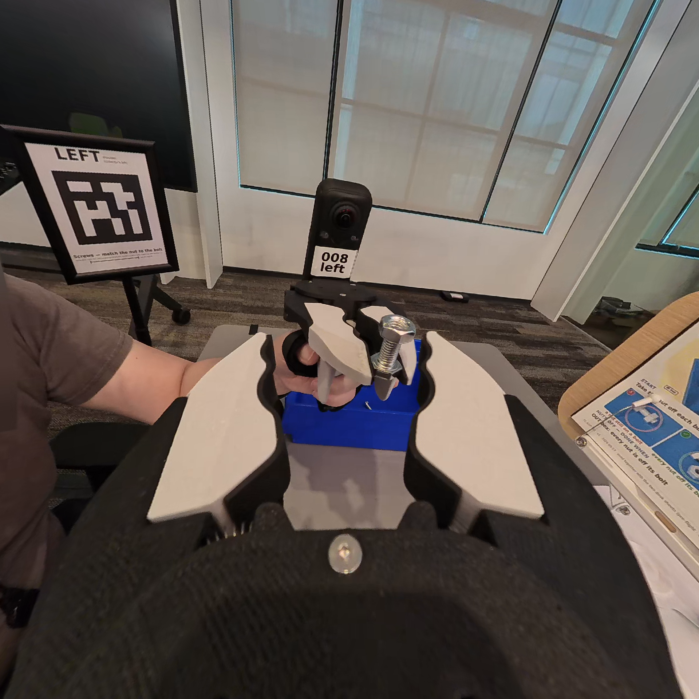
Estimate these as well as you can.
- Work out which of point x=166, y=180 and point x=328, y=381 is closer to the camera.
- point x=328, y=381
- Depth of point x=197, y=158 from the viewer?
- about 201.5 centimetres
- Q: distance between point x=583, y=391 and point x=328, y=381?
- about 40.4 centimetres
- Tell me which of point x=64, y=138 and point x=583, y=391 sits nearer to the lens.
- point x=583, y=391
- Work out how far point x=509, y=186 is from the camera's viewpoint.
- about 272.4 centimetres
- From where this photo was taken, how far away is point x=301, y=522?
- about 37.6 centimetres
